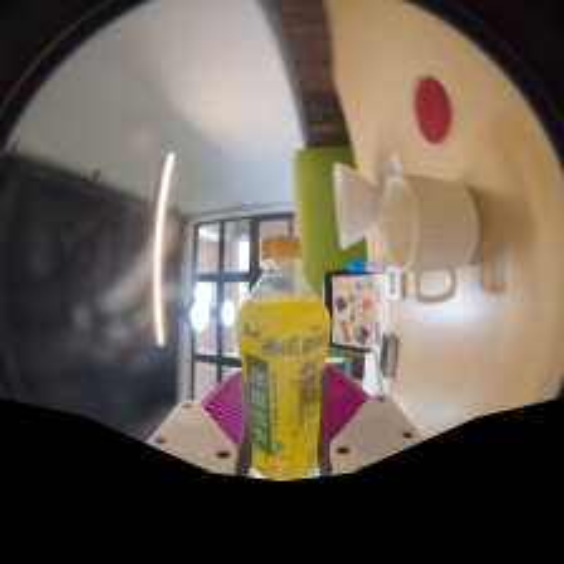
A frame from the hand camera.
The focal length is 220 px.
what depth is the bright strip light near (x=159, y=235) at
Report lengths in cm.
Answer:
Around 116 centimetres.
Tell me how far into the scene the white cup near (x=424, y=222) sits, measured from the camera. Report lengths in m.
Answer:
I'd say 0.13 metres.
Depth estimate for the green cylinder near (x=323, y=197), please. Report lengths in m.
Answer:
About 1.27 metres from the camera.
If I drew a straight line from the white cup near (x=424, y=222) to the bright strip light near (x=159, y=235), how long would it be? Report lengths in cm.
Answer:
Around 136 centimetres.
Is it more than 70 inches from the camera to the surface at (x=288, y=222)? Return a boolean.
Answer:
true
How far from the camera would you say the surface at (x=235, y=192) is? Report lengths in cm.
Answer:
I'd say 263 centimetres.
